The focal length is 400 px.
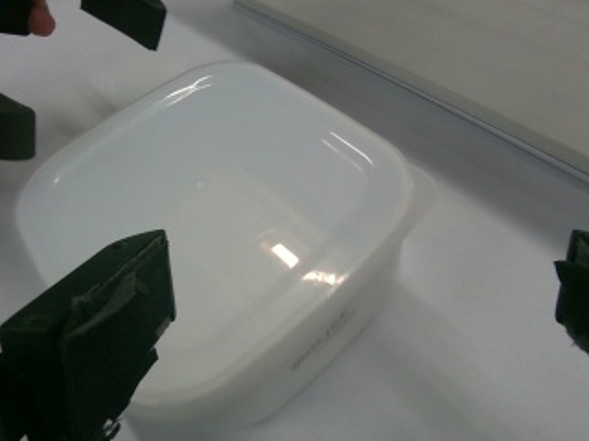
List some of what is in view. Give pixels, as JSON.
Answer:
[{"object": "container", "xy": [216, 212]}]

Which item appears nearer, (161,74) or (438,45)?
(438,45)

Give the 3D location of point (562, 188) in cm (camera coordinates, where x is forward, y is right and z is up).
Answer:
(18.6, 13.2, 1.6)

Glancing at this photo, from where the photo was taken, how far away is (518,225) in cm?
18.0

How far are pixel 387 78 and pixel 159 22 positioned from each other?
13.6cm

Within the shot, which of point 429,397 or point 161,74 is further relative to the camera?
point 161,74

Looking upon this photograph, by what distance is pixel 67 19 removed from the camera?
0.38 m

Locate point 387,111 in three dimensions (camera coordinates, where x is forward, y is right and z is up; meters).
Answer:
(0.239, 0.057, 0.066)

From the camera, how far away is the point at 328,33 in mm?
274

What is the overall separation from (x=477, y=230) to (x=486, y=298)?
34 mm

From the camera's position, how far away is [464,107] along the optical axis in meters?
0.22

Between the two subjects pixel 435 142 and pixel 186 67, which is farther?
pixel 186 67

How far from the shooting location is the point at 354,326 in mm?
169

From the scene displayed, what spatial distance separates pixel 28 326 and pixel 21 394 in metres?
0.01

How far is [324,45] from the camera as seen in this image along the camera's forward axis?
0.28 meters

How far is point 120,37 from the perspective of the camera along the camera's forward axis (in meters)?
0.34

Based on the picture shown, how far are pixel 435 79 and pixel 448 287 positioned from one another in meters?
0.13

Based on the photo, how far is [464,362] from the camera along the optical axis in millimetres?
152
